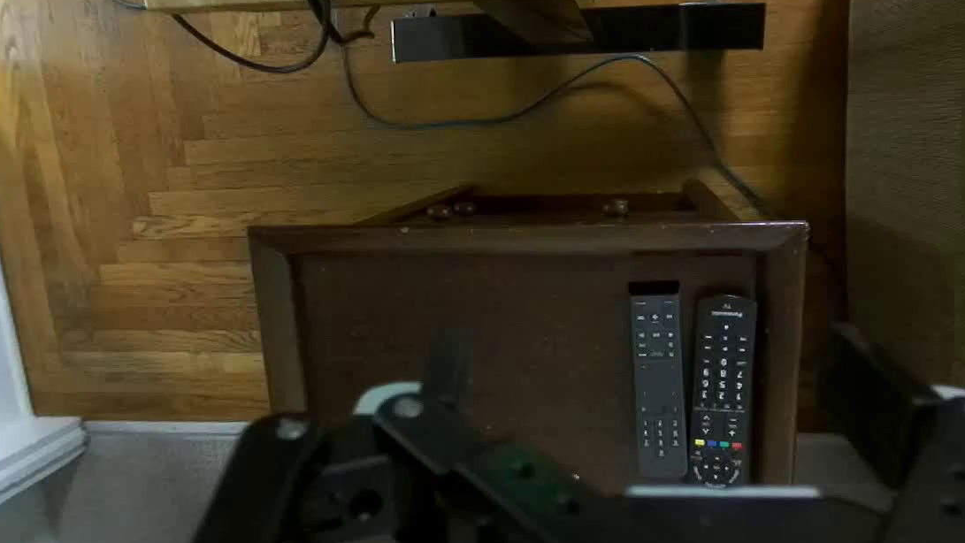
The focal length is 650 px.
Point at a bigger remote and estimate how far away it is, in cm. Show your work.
Location: (725, 311)
Endpoints: (693, 390), (752, 392)
Span in pixels = √((752 − 693)² + (392 − 390)²) = 59 px
Real span ≈ 4.9 cm
Distance from the camera = focal length × real span / span in pixels = 650 × 4.9 / 59 = 54.0 cm
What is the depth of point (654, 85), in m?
1.157
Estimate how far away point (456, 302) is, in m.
0.628
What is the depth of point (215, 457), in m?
1.537
